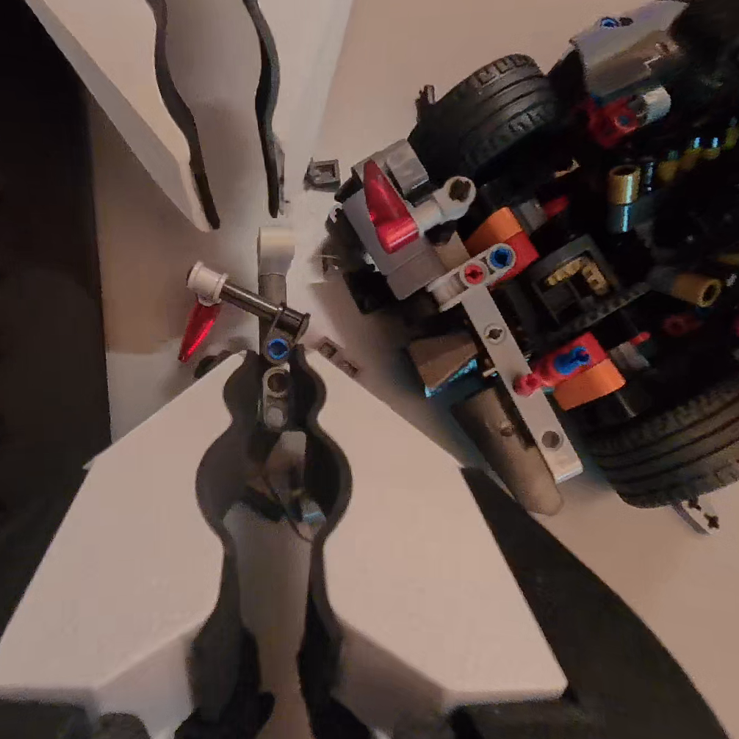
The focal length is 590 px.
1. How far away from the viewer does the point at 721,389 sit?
161 mm
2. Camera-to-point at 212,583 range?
70 mm
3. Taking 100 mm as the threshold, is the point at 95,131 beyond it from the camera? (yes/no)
yes
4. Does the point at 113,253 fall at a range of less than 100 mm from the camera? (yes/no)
no
